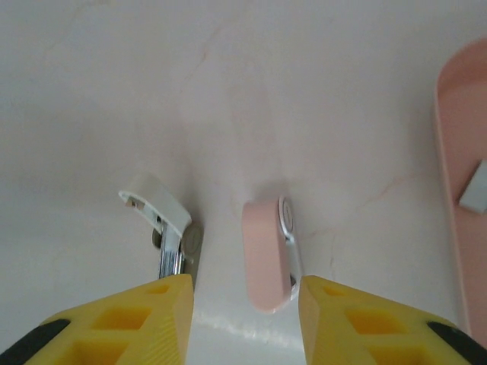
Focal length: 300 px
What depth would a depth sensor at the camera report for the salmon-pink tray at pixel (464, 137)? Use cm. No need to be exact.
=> about 16 centimeters
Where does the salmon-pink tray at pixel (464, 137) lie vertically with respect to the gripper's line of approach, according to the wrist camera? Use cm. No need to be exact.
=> up 2 centimeters
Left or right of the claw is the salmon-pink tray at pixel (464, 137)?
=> right
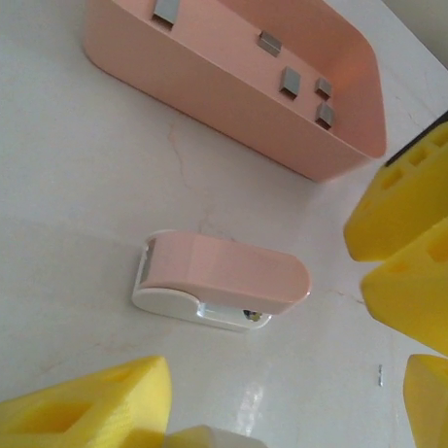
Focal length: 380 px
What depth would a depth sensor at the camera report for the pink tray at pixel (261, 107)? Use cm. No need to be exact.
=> about 20 centimeters
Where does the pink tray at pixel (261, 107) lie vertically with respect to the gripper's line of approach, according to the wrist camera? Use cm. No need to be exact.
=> up 4 centimeters
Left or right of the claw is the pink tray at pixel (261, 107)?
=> left
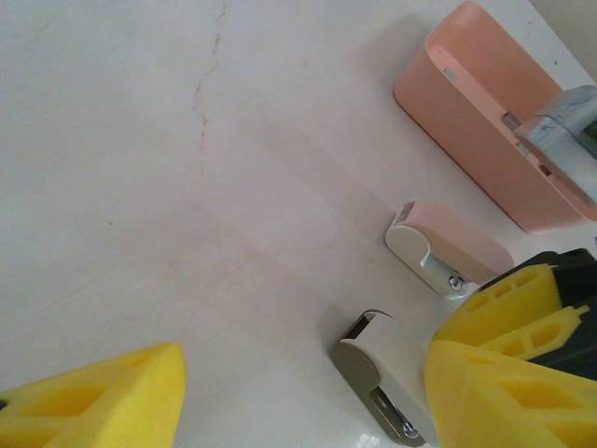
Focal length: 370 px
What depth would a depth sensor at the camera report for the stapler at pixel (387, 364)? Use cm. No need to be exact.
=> about 16 centimeters
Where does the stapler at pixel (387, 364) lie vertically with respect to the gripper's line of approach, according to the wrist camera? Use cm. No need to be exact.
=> down 5 centimeters
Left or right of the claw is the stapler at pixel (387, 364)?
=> right
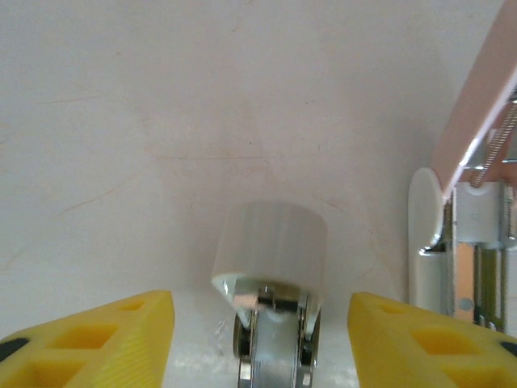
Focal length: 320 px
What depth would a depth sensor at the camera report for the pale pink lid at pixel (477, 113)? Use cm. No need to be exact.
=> about 7 centimeters
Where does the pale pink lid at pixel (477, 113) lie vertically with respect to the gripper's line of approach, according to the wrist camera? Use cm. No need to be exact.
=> up 6 centimeters
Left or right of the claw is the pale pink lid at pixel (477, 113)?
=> right
